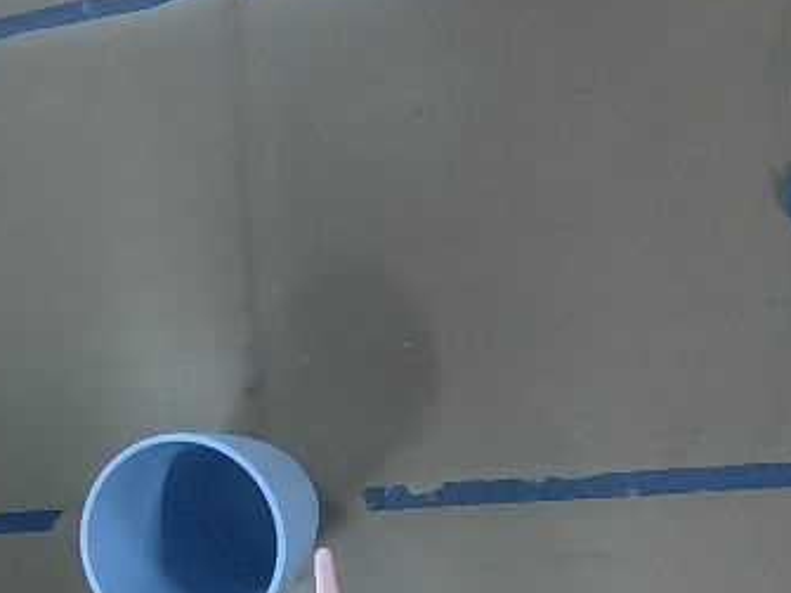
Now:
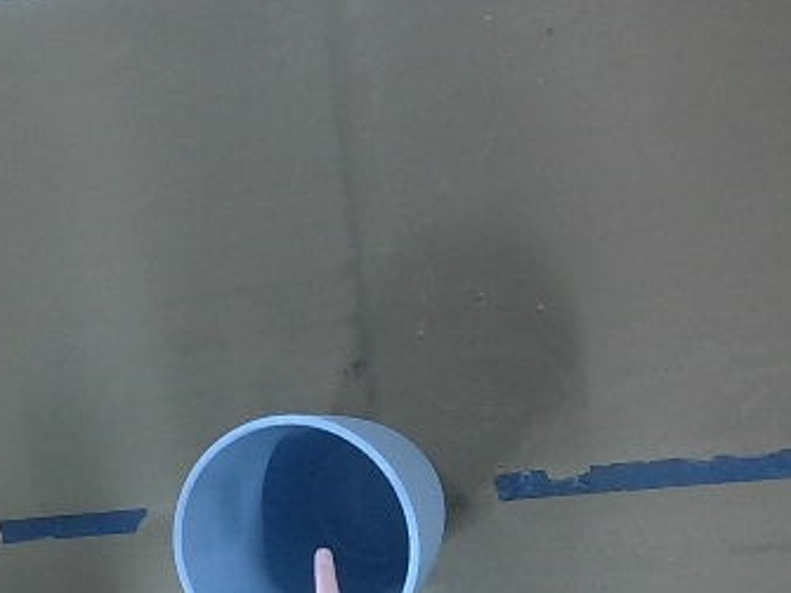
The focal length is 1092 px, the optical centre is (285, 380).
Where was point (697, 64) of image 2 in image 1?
[541, 146]
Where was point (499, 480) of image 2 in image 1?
[367, 493]
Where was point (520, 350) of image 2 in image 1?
[388, 382]
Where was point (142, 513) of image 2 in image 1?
[57, 514]
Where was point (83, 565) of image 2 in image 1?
[2, 560]
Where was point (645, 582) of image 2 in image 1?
[486, 583]
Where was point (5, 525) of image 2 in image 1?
out of view
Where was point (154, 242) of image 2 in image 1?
[75, 273]
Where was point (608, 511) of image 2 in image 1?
[457, 522]
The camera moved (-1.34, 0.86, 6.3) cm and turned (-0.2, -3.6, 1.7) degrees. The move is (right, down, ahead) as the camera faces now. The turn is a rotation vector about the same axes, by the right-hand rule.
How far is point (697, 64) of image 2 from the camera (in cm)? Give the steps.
In image 1: (541, 146)
Lens distortion: small
With the camera's turn undone = (541, 146) rotated by (0.2, 3.6, -1.7) degrees = (607, 129)
Disparity in x = 607 - 697 = -90 px
Pixels from centre = 607 - 285 = 322 px
Depth = (focal length * move right - pixels from centre * move ahead) / disparity = (1092 * (-1.34) - 322 * 6.3) / (-90) = (-1463.28 - 2028.6) / (-90) = -3491.88 / (-90) = 38.8 cm
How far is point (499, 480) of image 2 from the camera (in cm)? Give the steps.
In image 1: (367, 493)
Lens distortion: small
With the camera's turn undone = (367, 493) rotated by (0.2, 3.6, -1.7) degrees = (440, 486)
Disparity in x = 440 - 499 = -59 px
Pixels from centre = 440 - 285 = 155 px
Depth = (focal length * move right - pixels from centre * move ahead) / disparity = (1092 * (-1.34) - 155 * 6.3) / (-59) = (-1463.28 - 976.5) / (-59) = -2439.78 / (-59) = 41.4 cm
